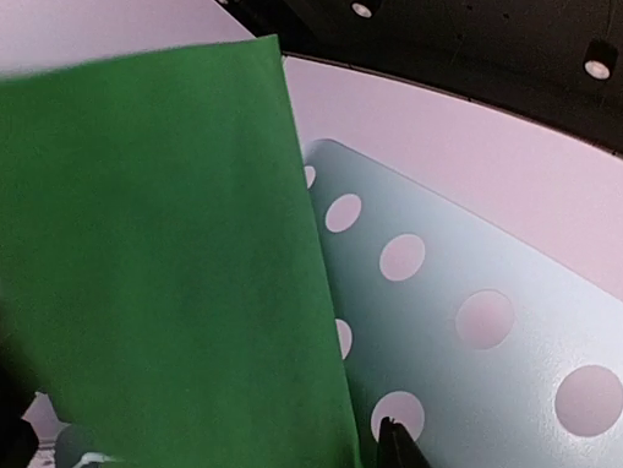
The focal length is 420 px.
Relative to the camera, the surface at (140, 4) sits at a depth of 0.554m.
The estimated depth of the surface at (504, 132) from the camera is 0.489m.
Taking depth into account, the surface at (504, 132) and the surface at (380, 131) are 0.183m apart.
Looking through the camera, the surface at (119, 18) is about 0.541m away.
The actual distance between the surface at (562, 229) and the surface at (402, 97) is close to 0.310m.
